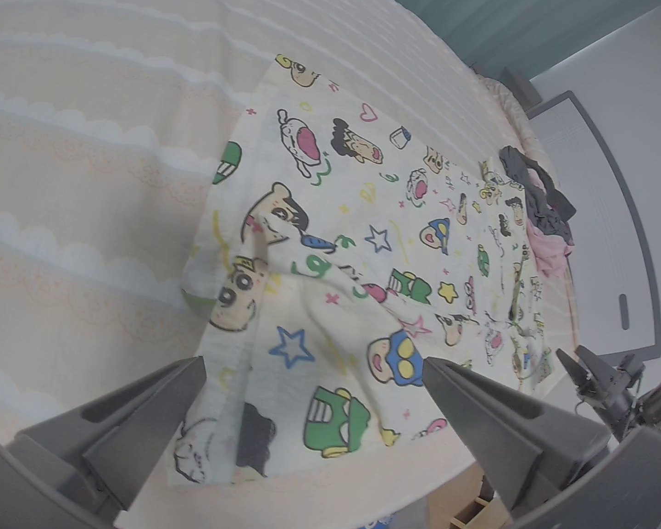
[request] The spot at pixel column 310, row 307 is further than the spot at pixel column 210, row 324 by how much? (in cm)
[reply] 3.0 cm
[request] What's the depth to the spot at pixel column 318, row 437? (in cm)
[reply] 11.3 cm
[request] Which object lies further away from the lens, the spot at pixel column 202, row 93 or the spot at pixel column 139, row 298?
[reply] the spot at pixel column 202, row 93
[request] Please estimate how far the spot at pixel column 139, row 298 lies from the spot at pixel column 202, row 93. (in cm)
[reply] 14.6 cm
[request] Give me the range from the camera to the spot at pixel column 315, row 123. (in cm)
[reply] 18.1 cm
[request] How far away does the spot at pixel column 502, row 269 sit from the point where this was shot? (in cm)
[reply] 33.3 cm
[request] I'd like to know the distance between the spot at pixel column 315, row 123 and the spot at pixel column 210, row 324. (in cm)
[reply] 17.3 cm
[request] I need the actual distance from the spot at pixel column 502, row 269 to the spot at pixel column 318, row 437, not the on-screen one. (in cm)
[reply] 36.3 cm
